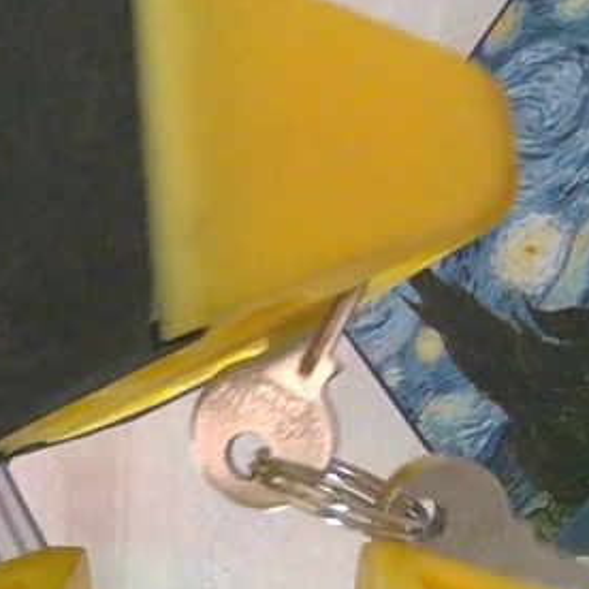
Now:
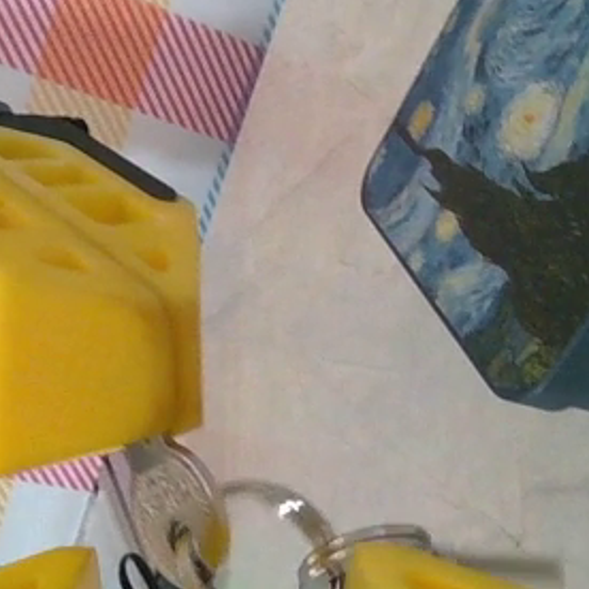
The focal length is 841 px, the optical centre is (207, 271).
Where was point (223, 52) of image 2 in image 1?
hidden
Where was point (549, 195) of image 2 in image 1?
[557, 339]
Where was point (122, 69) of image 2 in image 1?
hidden
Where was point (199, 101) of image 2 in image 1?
hidden
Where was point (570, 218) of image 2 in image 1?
[584, 370]
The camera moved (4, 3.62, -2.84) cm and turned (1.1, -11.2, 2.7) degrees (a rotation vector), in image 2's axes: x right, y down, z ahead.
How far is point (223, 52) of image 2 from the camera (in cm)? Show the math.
Same point in image 1: hidden, so can't triangulate
Estimated depth ≈ 72.1 cm
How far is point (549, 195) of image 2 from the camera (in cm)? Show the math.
Same point in image 1: (557, 339)
Lens distortion: small
Without the rotation = (557, 339) rotated by (-1.1, 11.2, -2.7) degrees = (774, 341)
Shift in x = 774 − 549 = 225 px
Pixels from centre = 774 − 207 = 567 px
Depth = (focal length × move right − pixels from centre × move ahead) / shift = (841 × 4 − 567 × (-2.84)) / 225 = (3364 − (-1610.28)) / 225 = 4974.28 / 225 = 22.1 cm
